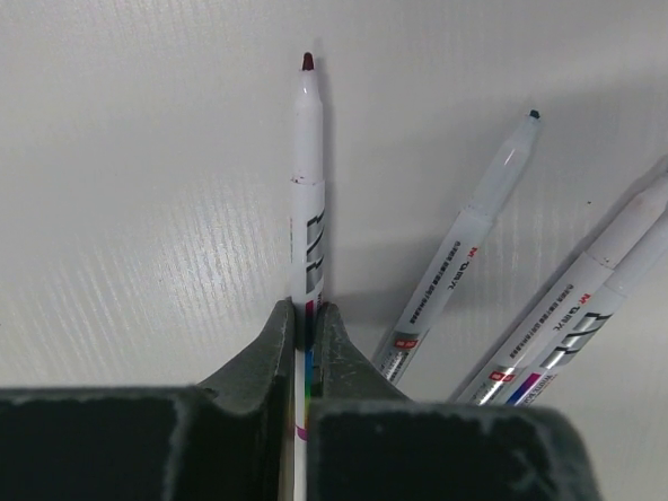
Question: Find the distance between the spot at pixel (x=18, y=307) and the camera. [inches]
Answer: 6.1 inches.

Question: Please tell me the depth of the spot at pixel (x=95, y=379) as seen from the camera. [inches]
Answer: 6.6 inches.

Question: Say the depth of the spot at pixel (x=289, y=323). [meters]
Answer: 0.125 meters.

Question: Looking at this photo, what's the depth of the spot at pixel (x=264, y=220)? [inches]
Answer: 5.3 inches.

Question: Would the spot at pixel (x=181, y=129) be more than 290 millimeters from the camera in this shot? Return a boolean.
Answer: False

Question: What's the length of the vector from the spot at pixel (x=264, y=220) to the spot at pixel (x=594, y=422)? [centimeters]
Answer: 14.0 centimeters.

